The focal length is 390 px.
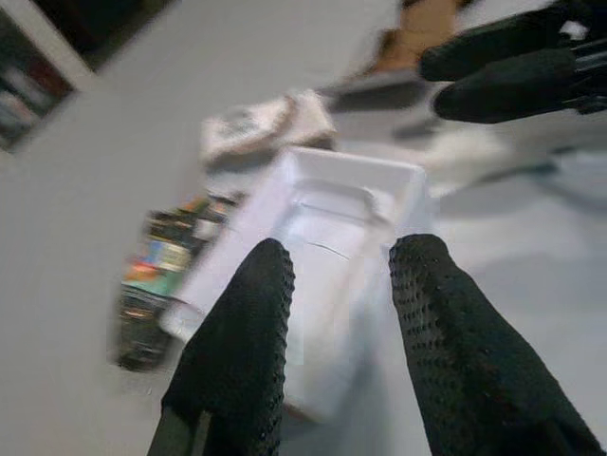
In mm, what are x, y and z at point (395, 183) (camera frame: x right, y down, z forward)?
(53, -26, 224)

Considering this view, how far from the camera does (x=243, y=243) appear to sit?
229mm

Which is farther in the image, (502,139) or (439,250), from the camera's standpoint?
(502,139)

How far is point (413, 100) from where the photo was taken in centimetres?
29.9

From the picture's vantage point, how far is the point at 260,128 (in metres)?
0.289

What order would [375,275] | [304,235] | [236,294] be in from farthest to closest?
[304,235] > [375,275] > [236,294]

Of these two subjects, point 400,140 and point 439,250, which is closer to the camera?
point 439,250

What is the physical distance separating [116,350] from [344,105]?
248 mm

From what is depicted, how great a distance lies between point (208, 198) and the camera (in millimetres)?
294

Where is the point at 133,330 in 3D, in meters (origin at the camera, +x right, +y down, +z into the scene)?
(-0.103, 0.061, 0.230)

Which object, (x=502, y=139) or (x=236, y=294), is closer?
(x=236, y=294)

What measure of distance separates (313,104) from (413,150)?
90 millimetres

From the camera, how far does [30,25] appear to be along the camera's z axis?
32.70 inches

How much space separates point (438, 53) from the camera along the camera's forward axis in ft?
0.713

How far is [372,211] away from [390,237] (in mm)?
42

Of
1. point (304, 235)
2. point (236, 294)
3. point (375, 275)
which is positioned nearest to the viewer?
point (236, 294)

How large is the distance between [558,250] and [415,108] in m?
0.148

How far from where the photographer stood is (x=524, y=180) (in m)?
0.224

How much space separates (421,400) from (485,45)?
0.668ft

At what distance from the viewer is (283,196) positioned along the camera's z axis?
0.246 meters

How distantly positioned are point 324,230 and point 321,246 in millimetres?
12

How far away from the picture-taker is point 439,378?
67 mm

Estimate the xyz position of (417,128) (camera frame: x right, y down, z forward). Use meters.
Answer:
(0.082, -0.072, 0.279)
